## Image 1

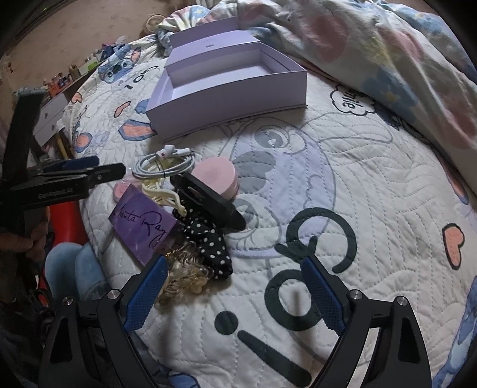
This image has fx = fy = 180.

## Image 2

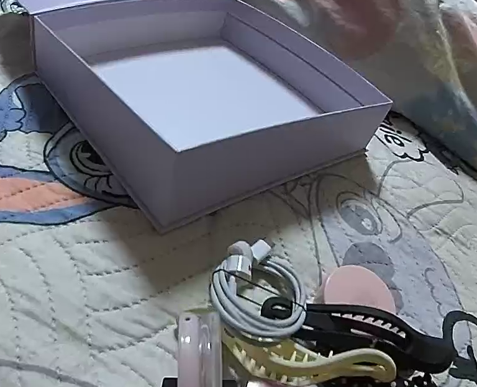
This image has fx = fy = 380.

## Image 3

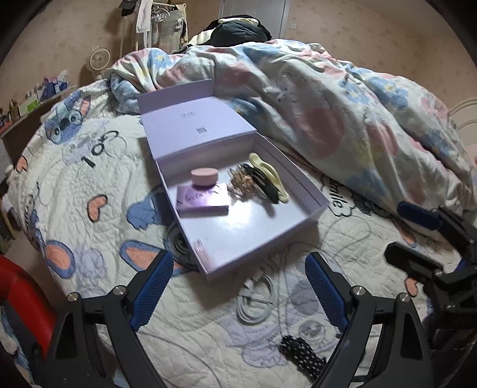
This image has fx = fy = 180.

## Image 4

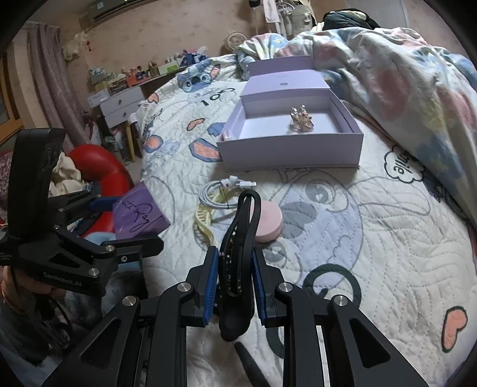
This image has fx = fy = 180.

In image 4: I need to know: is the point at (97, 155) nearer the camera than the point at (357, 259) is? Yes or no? no
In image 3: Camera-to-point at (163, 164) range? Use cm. 31.4 cm, roughly.
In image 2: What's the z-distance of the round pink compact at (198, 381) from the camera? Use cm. I'd estimate 8.3 cm.
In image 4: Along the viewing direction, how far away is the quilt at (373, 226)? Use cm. That's 18.1 cm.
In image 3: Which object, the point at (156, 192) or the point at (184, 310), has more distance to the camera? The point at (156, 192) is more distant.
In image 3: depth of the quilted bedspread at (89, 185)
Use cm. Roughly 31.0 cm from the viewpoint.
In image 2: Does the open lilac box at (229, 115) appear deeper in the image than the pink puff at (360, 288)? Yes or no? yes
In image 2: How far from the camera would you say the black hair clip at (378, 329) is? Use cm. Somewhere near 18.0 cm.
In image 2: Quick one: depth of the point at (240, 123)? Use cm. 31.2 cm.
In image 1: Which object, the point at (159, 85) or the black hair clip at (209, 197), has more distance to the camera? Looks like the point at (159, 85).
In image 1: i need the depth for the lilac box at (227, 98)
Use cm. Around 20.7 cm.
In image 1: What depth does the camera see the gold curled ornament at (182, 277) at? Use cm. I'd estimate 11.9 cm.
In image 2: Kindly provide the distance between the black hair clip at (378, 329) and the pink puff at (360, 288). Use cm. Roughly 3.5 cm.
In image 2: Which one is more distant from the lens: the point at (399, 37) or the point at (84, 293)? The point at (399, 37), by depth.
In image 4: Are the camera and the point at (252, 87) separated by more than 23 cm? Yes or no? yes
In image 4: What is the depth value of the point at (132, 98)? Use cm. About 118.9 cm.
